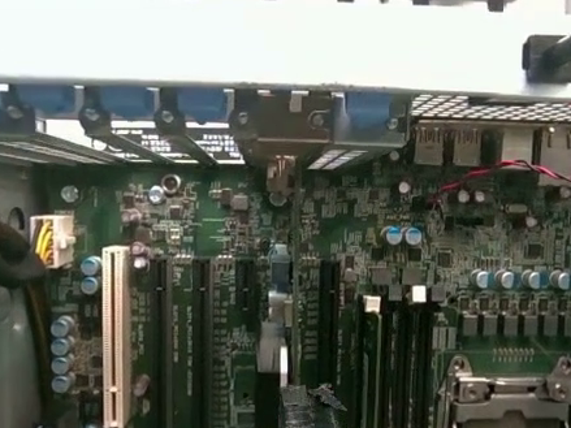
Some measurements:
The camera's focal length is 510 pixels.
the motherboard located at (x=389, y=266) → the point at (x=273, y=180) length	7.4 cm
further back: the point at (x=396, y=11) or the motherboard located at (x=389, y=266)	The motherboard located at (x=389, y=266)
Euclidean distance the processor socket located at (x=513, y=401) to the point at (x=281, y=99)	20.4 cm
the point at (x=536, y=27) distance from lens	10.3 cm
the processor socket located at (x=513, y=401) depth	25.2 cm
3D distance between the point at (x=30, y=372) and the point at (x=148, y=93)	17.5 cm
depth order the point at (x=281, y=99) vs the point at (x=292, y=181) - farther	The point at (x=292, y=181)
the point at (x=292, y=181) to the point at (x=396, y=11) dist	14.8 cm
